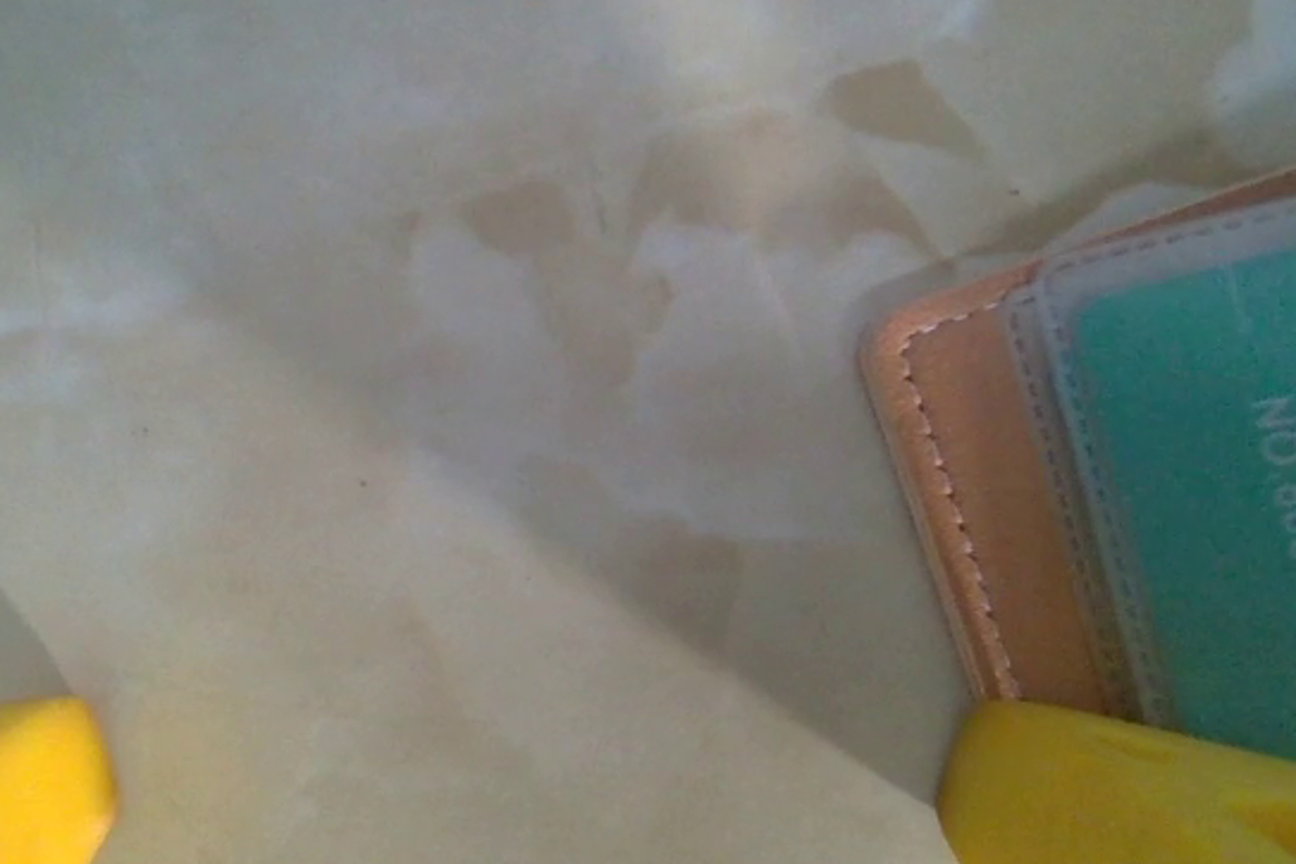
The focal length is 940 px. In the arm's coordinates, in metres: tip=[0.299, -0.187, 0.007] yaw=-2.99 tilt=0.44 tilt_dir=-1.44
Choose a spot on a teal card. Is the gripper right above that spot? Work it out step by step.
Teal card: at (1211, 464)
Where the gripper would land: (533, 739)
Error right in the image: about 0.060 m
Error up in the image: about 0.028 m
Image right, in the arm's axes = (cos(yaw), sin(yaw)) = (cos(-2.99), sin(-2.99)) = (-0.989, -0.151)
Image up, in the arm's axes = (-sin(yaw), cos(yaw)) = (0.151, -0.989)
Move = error right * image right + error up * image up = 0.060 * (-0.989, -0.151) + 0.028 * (0.151, -0.989) = (-0.055, -0.037) m
Goal = tip + move = (0.299, -0.187) + (-0.055, -0.037) = (0.244, -0.224) m
Length of the move = sqrt((-0.055)^2 + (-0.037)^2) = 0.066 m
Lined up (within 0.02 m)? 0.066 >= 0.02, so no
